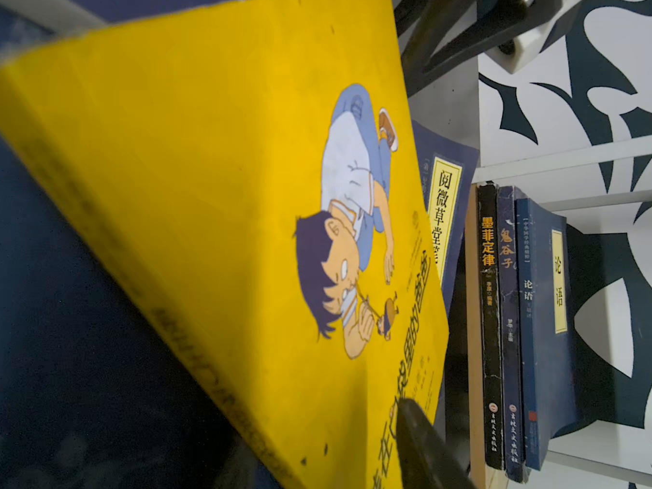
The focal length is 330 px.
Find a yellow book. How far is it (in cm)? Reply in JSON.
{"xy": [211, 134], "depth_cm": 6.2}
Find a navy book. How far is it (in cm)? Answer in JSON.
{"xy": [549, 399], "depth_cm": 26.6}
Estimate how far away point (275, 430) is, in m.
0.076
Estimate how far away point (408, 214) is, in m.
0.160
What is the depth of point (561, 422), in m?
0.289
